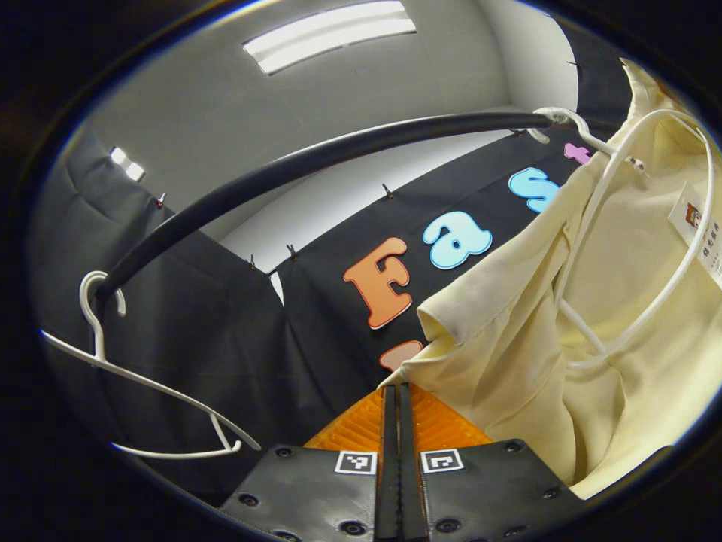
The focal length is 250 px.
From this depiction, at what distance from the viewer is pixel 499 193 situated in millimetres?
750

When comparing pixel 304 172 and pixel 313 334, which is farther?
pixel 313 334

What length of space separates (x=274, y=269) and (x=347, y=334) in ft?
2.04

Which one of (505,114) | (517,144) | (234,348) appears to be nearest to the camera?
(505,114)

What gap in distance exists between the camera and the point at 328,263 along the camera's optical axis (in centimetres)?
103.0

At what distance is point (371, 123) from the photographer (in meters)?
1.72

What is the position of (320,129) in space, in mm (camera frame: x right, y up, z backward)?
(-369, 1287, -1622)

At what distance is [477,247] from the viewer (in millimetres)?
686

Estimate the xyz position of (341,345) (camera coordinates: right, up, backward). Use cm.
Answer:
(-7.6, -29.7, -80.8)

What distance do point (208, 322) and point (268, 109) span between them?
5.698 feet

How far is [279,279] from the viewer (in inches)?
44.81

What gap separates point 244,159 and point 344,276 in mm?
1481

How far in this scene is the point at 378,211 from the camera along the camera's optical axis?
1049 mm

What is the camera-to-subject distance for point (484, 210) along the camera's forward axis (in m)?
0.74

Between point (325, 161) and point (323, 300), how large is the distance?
2.828 ft

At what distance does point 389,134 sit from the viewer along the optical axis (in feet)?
0.37

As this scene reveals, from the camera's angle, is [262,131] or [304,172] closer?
[304,172]

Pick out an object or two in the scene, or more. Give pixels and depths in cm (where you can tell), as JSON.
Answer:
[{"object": "empty white hanger", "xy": [137, 376]}, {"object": "cream shirt", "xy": [514, 339]}, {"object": "black rail", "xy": [302, 161], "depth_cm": 11.6}]
